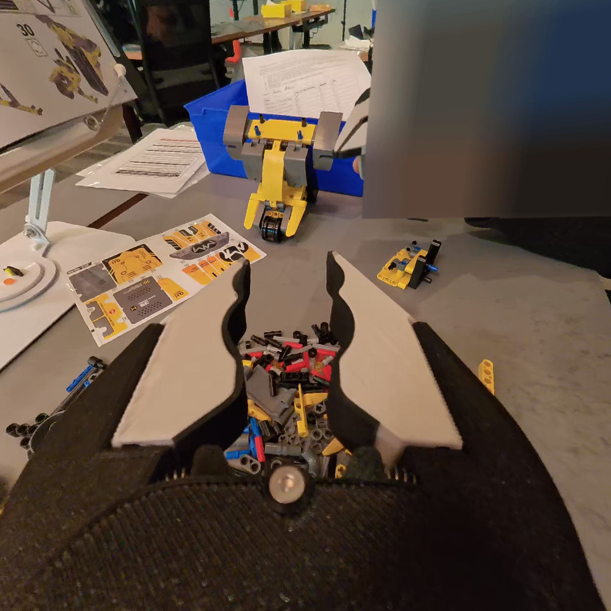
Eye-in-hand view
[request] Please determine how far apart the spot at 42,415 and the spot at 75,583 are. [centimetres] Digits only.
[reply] 24.1
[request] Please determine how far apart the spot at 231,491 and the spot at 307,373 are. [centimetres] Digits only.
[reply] 19.4
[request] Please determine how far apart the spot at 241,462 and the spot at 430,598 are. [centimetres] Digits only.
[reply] 18.0
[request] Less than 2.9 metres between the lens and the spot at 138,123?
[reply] Yes.
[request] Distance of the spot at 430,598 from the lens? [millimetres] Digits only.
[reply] 43
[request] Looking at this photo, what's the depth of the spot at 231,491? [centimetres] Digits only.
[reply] 5.2
